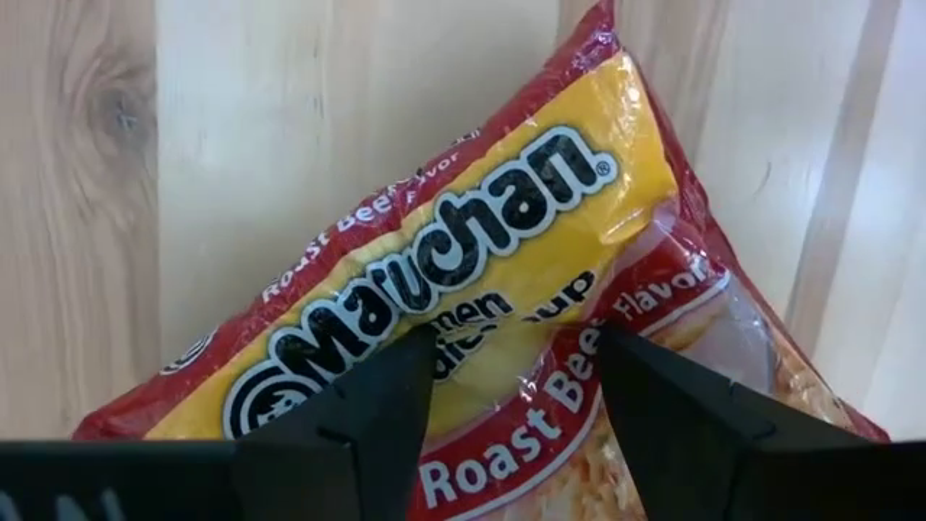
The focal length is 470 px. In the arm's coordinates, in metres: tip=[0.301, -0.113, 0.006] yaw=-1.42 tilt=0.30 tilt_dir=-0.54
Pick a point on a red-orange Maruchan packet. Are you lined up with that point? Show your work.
Red-orange Maruchan packet: at (547, 233)
Spot straight below the gripper: (510, 347)
Error right in the picture ≈ 0.000 m
Error up in the picture ≈ 0.027 m
Picture right, in the arm's axes = (cos(yaw), sin(yaw)) = (cos(-1.42), sin(-1.42)) = (0.150, -0.989)
Picture up, in the arm's axes = (-sin(yaw), cos(yaw)) = (0.989, 0.150)
Move = error right * picture right + error up * picture up = 0.000 * (0.150, -0.989) + 0.027 * (0.989, 0.150) = (0.027, 0.004) m
Target = tip + move = (0.301, -0.113) + (0.027, 0.004) = (0.328, -0.109) m
Distance to move = sqrt(0.027^2 + 0.004^2) = 0.027 m
Lined up (within 0.02 m)? 0.027 >= 0.02, so no
